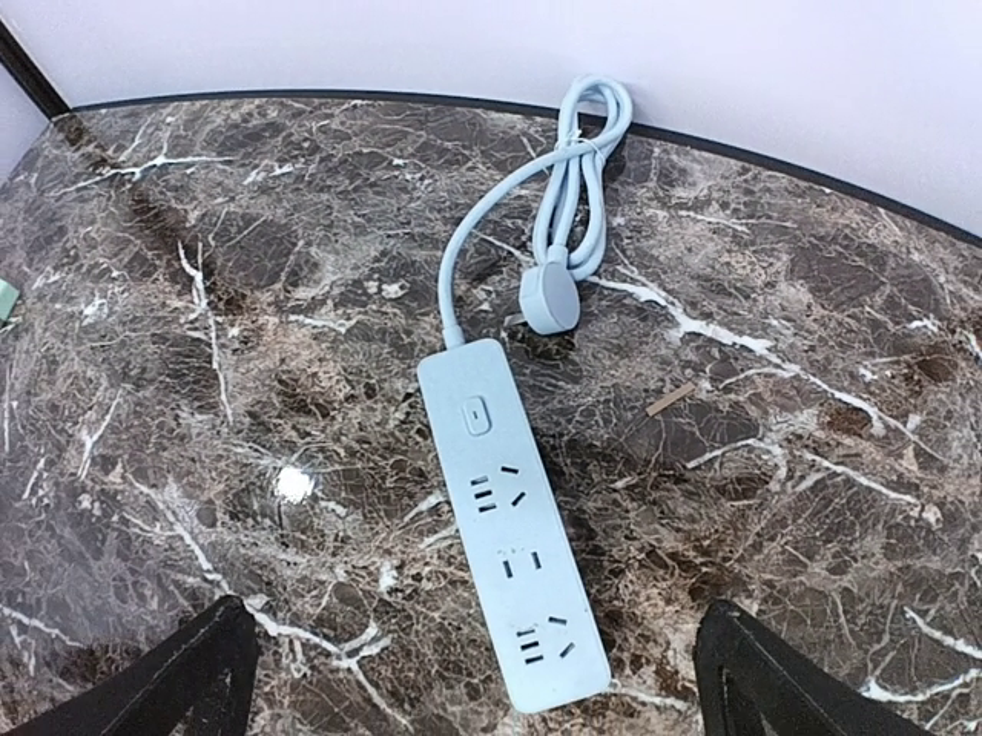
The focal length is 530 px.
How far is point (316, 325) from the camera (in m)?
0.308
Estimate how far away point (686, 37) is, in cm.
28.2
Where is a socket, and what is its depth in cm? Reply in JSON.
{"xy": [540, 621], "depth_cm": 20.3}
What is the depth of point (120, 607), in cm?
25.0
